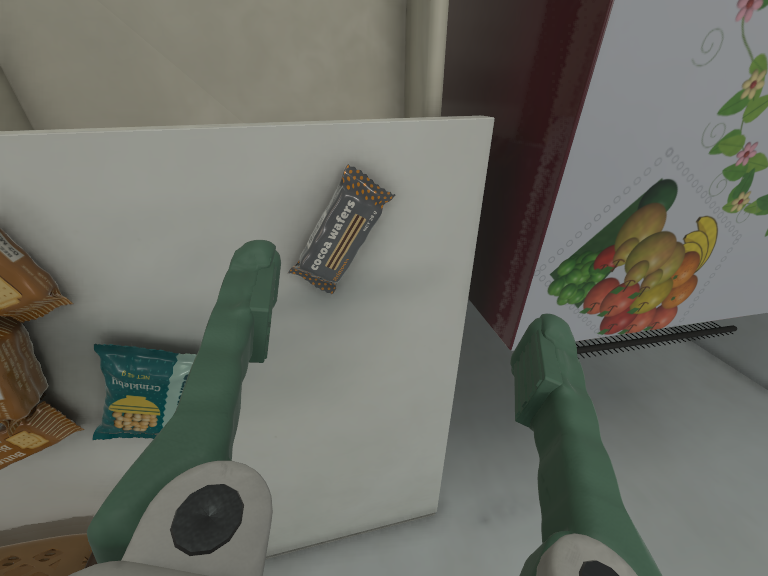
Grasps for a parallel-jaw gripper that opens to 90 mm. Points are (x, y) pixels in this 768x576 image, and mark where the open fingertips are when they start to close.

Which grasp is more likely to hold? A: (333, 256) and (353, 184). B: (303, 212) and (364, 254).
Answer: B

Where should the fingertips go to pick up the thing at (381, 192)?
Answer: [[305, 215], [366, 247]]

